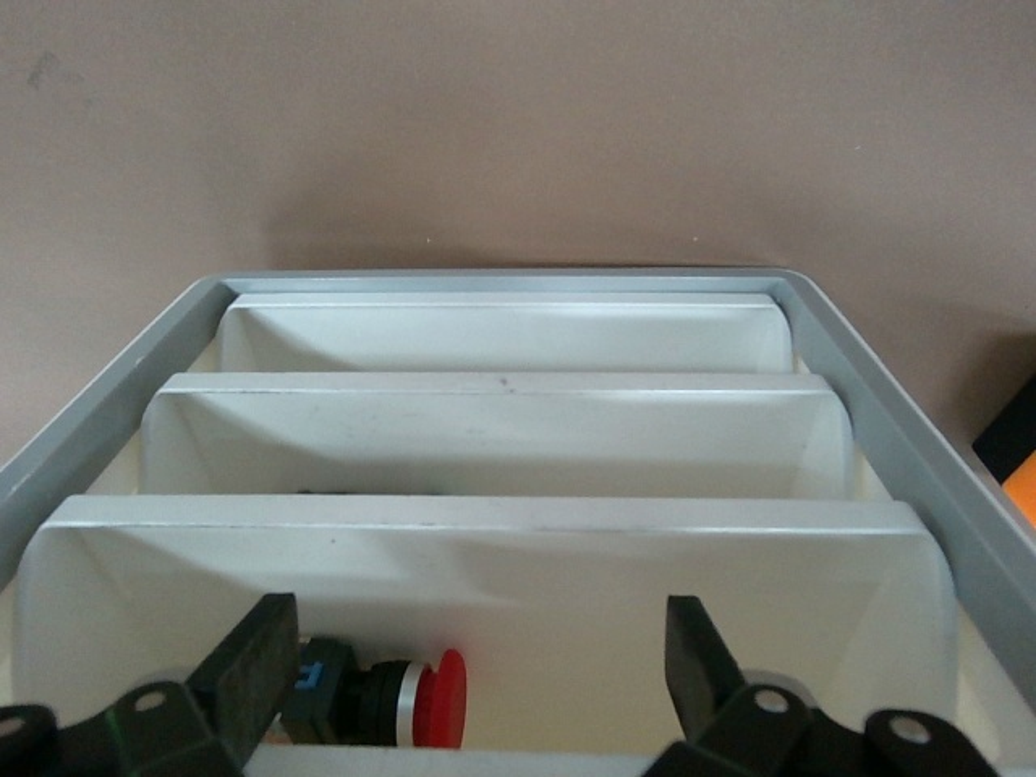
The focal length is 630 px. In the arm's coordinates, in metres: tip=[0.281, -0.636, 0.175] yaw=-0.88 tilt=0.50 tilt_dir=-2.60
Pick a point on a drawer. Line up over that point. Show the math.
Drawer: at (488, 567)
Spot straight below the gripper: (494, 555)
Gap right in the picture ≈ -0.002 m
Gap up in the picture ≈ -0.004 m
Picture right, in the arm's axes = (cos(yaw), sin(yaw)) = (cos(-0.88), sin(-0.88)) = (0.637, -0.771)
Picture up, in the arm's axes = (-sin(yaw), cos(yaw)) = (0.771, 0.637)
Move = gap right × picture right + gap up × picture up = -0.002 × (0.637, -0.771) + (-0.004) × (0.771, 0.637) = (-0.004, -0.001) m
Goal = tip + move = (0.281, -0.636) + (-0.004, -0.001) = (0.277, -0.637) m
Distance to move = √((-0.004)² + (-0.001)²) = 0.004 m
Lined up already (within 0.02 m)? 0.004 < 0.02, so yes
